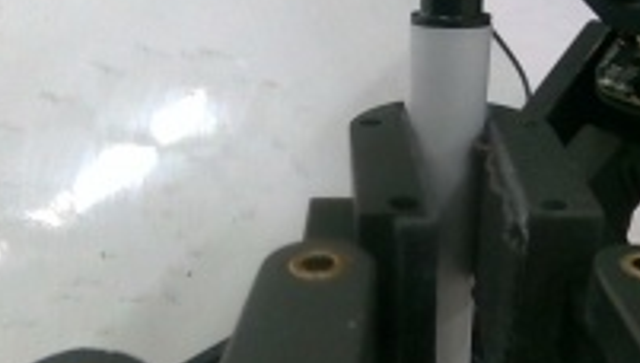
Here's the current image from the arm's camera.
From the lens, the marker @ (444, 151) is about 0.104 meters away.
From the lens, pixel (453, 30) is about 0.100 meters away.
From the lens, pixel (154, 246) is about 0.209 meters away.
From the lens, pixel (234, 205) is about 0.225 meters away.
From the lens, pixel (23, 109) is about 0.207 meters away.
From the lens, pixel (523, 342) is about 0.086 meters away.
